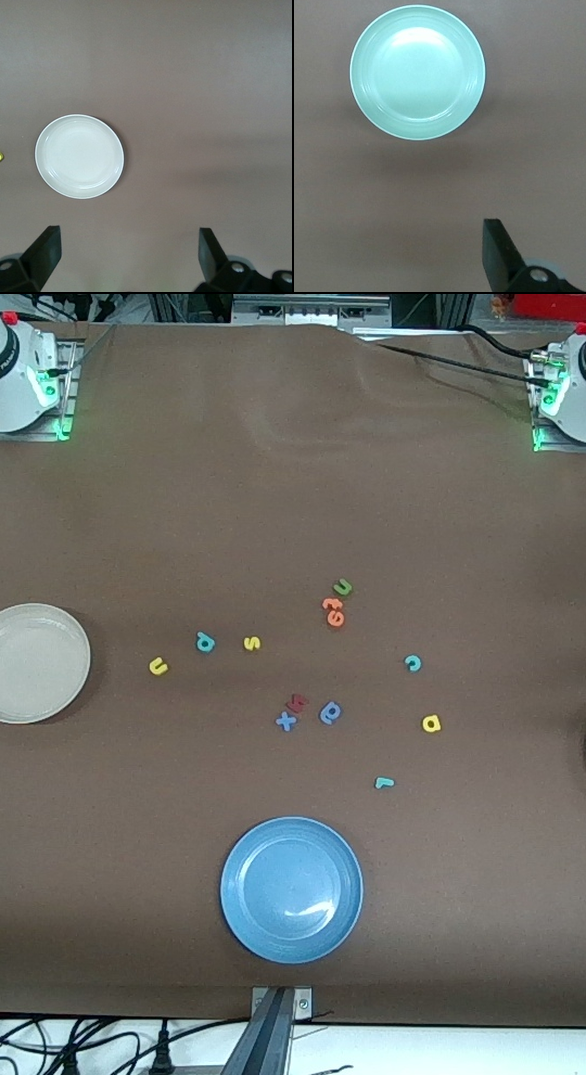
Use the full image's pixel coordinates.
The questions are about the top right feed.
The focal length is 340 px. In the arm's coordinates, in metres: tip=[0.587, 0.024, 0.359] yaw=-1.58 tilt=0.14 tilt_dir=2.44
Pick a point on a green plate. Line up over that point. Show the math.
Green plate: at (417, 73)
Where the gripper would land: (419, 93)
Error right in the picture: about -0.002 m
Error up in the picture: about 0.030 m
Picture right, in the arm's axes = (cos(yaw), sin(yaw)) = (cos(-1.58), sin(-1.58)) = (-0.009, -1.000)
Picture up, in the arm's axes = (-sin(yaw), cos(yaw)) = (1.000, -0.009)
Move = error right * picture right + error up * picture up = -0.002 * (-0.009, -1.000) + 0.030 * (1.000, -0.009) = (0.030, 0.002) m
New position = tip + move = (0.587, 0.024) + (0.030, 0.002) = (0.617, 0.026) m
Length of the move = sqrt(0.030^2 + 0.002^2) = 0.030 m
Lined up already (within 0.02 m)? 0.030 >= 0.02, so no
